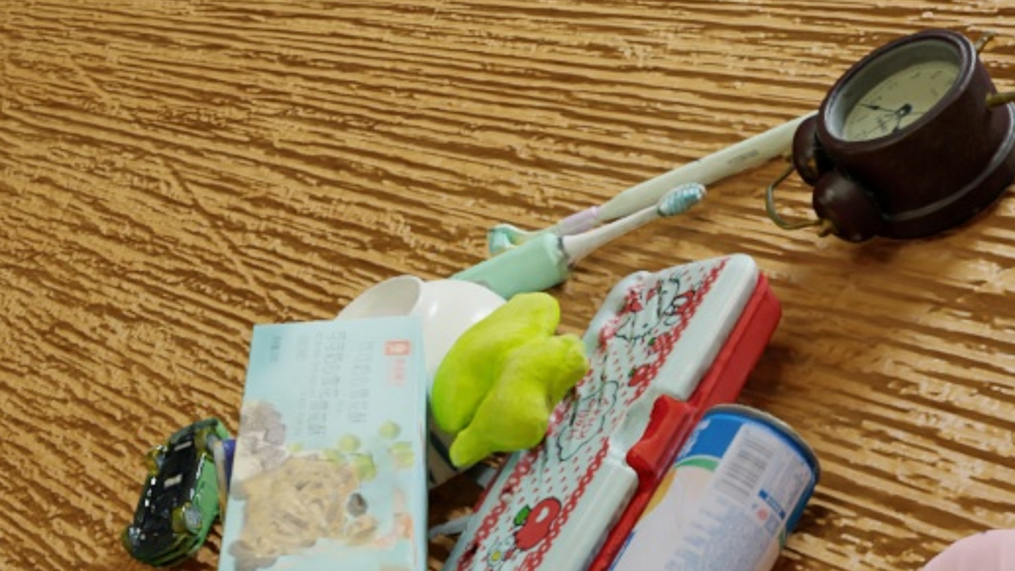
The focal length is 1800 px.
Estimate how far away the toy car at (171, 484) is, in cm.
92.9
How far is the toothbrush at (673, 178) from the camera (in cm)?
90.2
